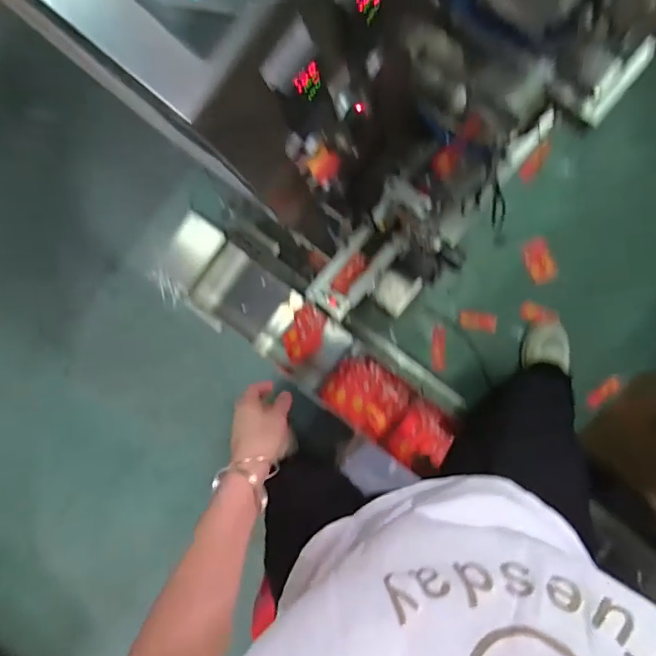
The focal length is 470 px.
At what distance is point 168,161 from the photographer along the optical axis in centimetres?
123.8

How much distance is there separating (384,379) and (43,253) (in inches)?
43.85

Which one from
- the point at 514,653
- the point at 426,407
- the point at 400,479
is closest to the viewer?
the point at 514,653

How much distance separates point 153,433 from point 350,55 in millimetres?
1187

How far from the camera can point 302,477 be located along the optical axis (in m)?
0.925

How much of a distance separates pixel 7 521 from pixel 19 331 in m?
0.580

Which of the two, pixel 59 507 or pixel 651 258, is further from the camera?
pixel 59 507

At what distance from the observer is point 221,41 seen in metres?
0.312

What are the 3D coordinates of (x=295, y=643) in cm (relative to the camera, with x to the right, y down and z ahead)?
(-1.5, 14.9, 22.1)

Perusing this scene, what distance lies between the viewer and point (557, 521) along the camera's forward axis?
47.5 cm

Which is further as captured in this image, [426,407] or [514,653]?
[426,407]

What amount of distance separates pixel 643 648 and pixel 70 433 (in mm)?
1544

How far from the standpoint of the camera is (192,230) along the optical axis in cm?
93.3

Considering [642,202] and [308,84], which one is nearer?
[308,84]

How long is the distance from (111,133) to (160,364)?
633mm

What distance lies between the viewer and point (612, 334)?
1.180 m

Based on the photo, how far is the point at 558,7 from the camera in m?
0.385

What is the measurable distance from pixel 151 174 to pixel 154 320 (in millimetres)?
398

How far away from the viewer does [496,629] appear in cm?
25.2

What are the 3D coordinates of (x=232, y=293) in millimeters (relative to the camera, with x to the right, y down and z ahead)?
(-193, -70, 954)

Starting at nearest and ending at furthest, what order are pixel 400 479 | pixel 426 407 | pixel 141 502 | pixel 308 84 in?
pixel 308 84, pixel 426 407, pixel 400 479, pixel 141 502

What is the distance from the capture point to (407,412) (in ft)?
2.871

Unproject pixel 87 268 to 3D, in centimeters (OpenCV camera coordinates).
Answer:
(-70.1, -17.3, 137.1)
